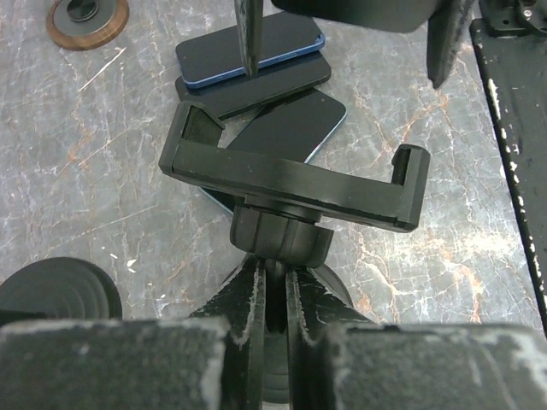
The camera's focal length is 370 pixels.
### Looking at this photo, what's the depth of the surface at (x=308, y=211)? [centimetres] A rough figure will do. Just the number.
11

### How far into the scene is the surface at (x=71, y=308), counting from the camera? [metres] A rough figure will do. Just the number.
0.29

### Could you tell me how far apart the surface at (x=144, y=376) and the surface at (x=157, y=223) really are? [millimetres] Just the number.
314

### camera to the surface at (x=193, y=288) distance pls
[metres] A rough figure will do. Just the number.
0.31

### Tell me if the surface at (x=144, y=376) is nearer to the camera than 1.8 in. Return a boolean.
True

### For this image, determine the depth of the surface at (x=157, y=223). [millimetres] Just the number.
332

